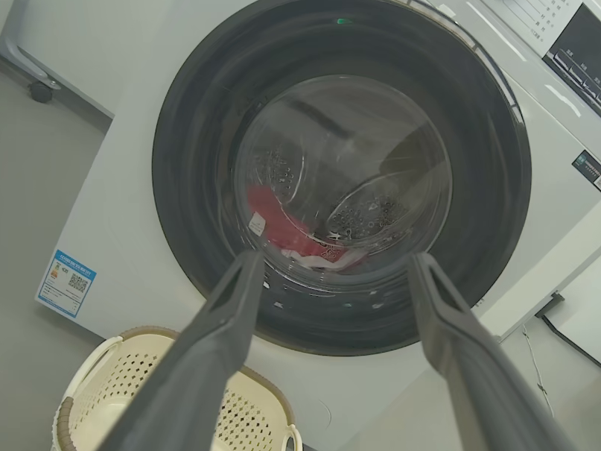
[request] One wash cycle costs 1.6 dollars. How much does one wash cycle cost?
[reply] One wash cycle costs 1.6 dollars.
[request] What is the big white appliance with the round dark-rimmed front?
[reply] A front-loading washing machine
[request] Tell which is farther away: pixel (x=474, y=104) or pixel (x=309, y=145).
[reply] pixel (x=309, y=145)
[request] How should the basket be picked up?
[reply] Lift it by its handles.
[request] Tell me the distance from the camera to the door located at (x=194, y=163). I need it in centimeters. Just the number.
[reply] 41.8
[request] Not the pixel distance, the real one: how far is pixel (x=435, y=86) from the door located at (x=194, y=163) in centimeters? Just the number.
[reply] 27.4
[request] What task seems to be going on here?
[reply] Doing laundry
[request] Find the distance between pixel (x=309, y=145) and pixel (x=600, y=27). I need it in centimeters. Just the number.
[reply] 33.2
